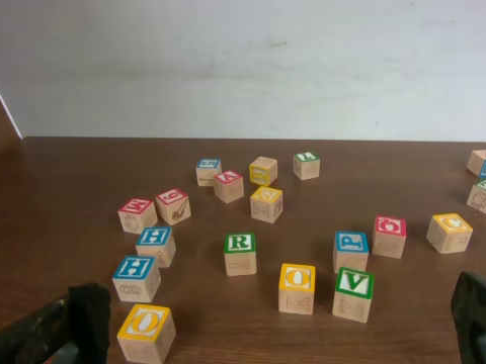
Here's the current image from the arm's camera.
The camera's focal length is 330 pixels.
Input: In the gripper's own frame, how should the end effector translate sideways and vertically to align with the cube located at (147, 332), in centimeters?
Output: left by 9.1 centimeters, then down by 13.4 centimeters
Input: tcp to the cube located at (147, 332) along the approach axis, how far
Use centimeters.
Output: 9.7 centimeters
